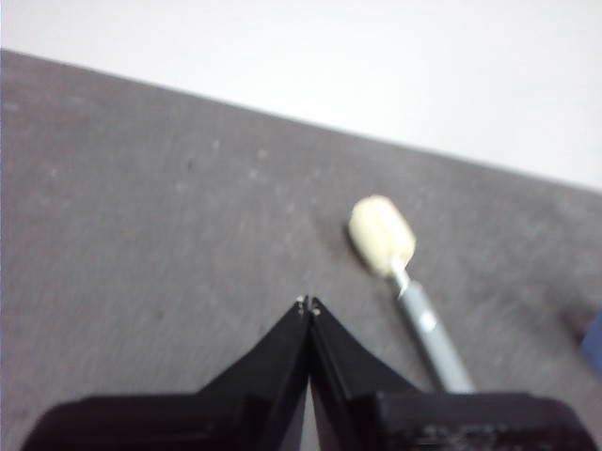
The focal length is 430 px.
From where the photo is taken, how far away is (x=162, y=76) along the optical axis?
2.274 ft

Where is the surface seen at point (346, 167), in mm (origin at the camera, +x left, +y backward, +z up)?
(-59, -657, 90)

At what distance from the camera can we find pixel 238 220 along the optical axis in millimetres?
438

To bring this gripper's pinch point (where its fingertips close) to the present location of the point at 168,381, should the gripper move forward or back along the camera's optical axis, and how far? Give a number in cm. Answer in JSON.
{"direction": "forward", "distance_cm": 12.4}

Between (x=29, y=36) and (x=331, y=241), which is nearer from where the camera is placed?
(x=331, y=241)

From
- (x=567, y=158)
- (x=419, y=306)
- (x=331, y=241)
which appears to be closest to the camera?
(x=419, y=306)

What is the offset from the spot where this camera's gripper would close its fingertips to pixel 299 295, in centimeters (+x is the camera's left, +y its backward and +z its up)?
(0.7, -23.0, -3.2)

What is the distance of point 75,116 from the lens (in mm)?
532

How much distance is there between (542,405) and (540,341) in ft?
1.346

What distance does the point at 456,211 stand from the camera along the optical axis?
2.080 ft

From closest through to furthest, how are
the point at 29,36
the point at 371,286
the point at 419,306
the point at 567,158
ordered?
the point at 419,306 < the point at 371,286 < the point at 29,36 < the point at 567,158

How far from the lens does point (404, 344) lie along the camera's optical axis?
0.349 meters

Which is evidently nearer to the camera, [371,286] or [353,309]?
[353,309]

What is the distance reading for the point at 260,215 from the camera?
1.504ft

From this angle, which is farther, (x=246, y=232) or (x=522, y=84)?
(x=522, y=84)

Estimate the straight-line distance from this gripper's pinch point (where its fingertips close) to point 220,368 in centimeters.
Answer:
16.6

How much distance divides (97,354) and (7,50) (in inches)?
24.43

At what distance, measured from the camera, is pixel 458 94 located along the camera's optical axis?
0.760 meters

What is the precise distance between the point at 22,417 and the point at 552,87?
87.3 cm

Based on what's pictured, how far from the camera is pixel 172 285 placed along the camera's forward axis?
329 mm

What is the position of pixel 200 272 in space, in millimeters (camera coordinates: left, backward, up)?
(88, -351, -39)

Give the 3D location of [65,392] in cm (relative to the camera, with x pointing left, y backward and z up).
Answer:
(13.2, -23.4, -9.1)

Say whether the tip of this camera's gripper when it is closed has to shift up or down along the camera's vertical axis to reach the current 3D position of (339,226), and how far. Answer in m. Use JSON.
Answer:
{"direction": "up", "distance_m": 0.026}

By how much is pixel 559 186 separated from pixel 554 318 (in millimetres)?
544

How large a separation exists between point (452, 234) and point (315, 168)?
21.0 centimetres

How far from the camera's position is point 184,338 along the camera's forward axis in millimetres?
288

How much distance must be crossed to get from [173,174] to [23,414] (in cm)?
30.5
